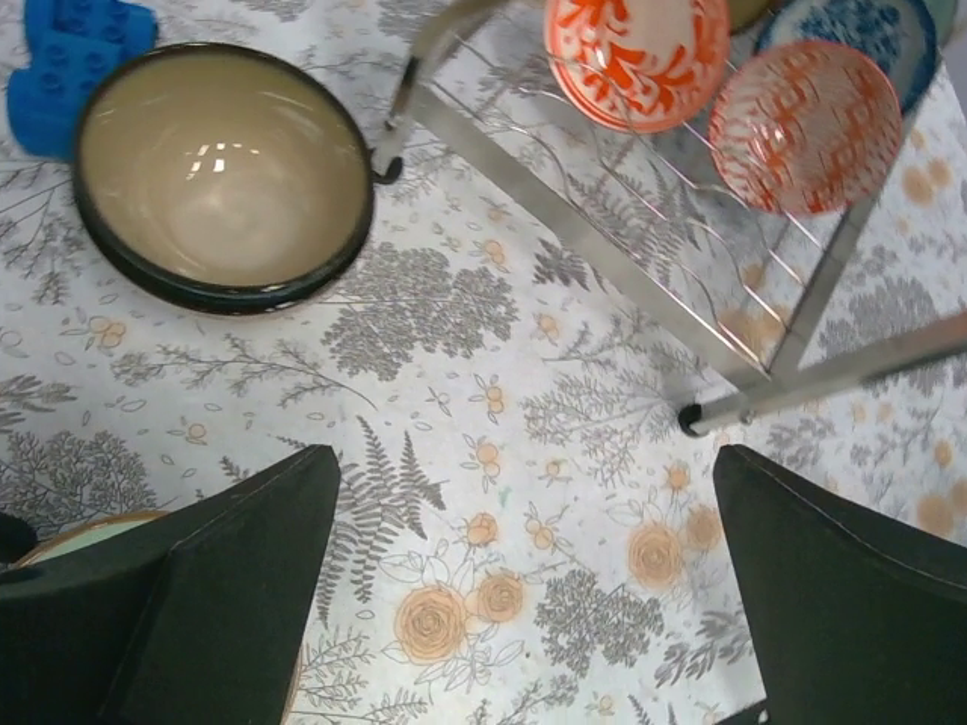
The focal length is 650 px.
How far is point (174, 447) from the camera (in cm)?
32.6
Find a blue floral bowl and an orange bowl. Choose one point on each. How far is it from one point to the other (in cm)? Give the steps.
Blue floral bowl: pixel (886, 29), depth ≈ 43.6 cm
Orange bowl: pixel (636, 52), depth ≈ 43.2 cm
Offset in the image plane ≈ 17.1 cm
Depth offset = 43.6 − 43.2 = 0.4 cm
Distance = √(offset in the image plane² + depth offset²) = √(17.1² + 0.4²) = 17.1 cm
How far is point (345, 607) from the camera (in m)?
0.338
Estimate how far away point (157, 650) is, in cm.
7.8
